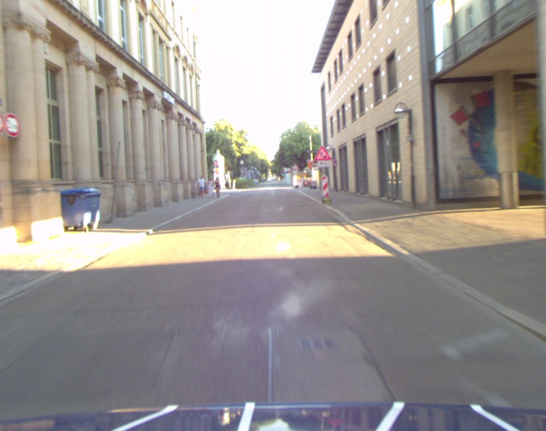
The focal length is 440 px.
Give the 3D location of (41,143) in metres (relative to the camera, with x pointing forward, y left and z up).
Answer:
(11.84, 6.49, 2.01)

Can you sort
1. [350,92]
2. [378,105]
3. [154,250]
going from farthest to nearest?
[350,92]
[378,105]
[154,250]

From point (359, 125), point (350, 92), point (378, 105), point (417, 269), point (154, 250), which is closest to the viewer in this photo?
point (417, 269)

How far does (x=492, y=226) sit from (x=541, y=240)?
7.60 feet

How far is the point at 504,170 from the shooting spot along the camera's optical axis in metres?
13.5

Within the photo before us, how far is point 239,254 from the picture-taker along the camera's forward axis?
9.64 metres

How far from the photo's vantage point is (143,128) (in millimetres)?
21413

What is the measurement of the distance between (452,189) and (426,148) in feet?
5.04

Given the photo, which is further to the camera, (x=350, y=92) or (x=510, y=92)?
(x=350, y=92)

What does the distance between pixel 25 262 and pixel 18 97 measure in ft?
14.7

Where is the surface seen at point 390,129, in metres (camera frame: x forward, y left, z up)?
(18.57, -4.90, 3.67)

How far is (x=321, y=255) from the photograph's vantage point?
9261 mm

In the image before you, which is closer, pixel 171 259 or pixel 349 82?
pixel 171 259

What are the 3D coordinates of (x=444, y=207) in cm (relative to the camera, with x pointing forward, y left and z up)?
(1435, -541, 30)

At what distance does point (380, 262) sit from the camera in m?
8.39

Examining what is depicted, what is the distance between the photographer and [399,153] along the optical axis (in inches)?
669

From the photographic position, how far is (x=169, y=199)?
2773 centimetres

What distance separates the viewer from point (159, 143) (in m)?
24.4

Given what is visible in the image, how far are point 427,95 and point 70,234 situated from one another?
1213 cm

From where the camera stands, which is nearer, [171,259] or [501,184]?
[171,259]

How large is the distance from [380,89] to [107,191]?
12391 mm

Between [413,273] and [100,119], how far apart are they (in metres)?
14.9

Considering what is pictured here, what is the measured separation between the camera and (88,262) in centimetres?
957
